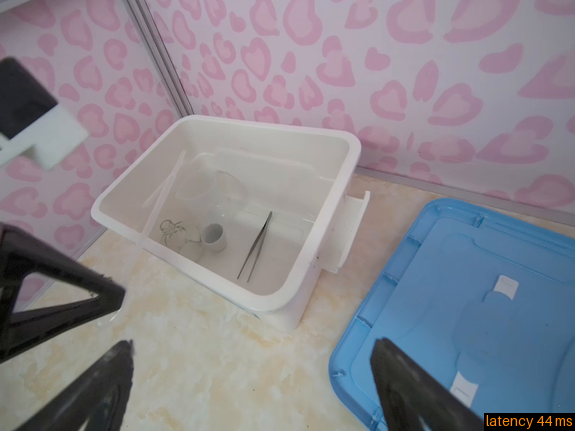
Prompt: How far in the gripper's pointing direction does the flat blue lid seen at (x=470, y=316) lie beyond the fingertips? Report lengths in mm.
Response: 151mm

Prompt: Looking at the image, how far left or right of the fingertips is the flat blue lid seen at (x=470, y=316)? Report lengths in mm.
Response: right 273mm

